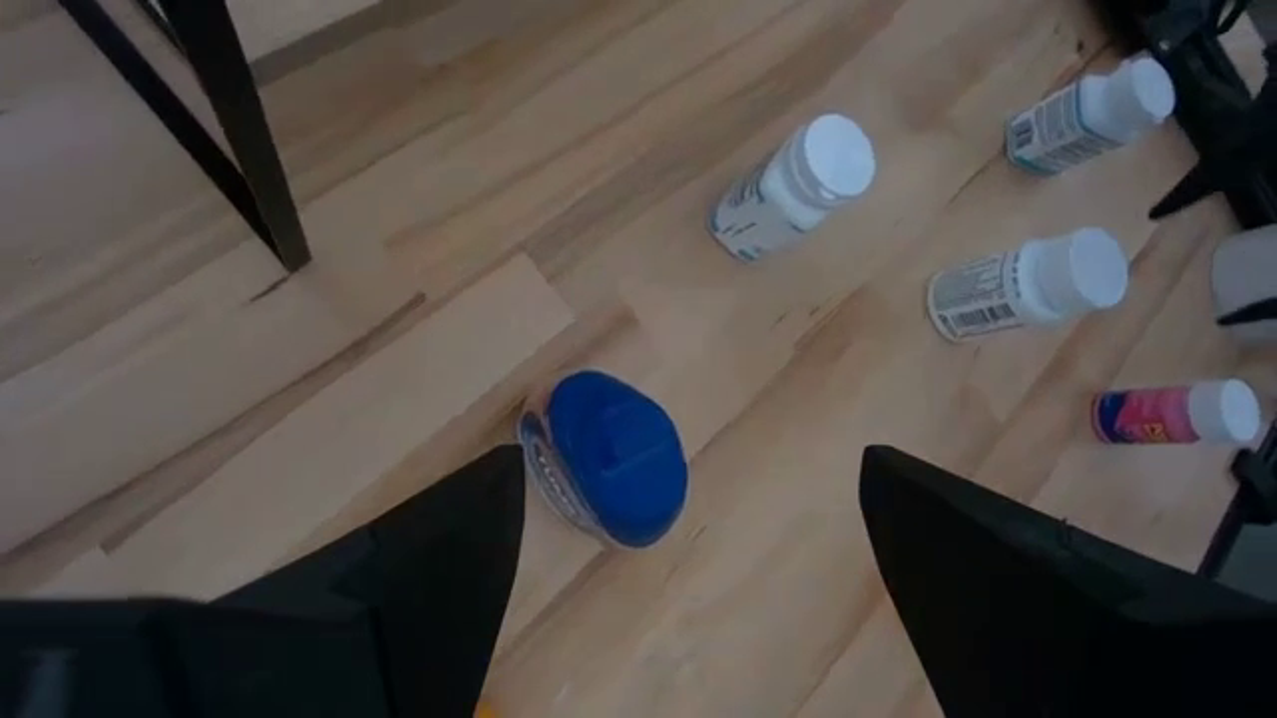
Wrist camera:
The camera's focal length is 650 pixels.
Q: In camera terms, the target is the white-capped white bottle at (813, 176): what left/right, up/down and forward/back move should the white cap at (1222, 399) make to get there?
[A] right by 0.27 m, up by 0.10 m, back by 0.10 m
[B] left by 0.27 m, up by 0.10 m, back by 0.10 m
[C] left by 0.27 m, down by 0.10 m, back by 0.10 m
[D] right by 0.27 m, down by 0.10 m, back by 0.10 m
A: B
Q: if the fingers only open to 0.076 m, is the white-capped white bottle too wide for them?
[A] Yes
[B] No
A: B
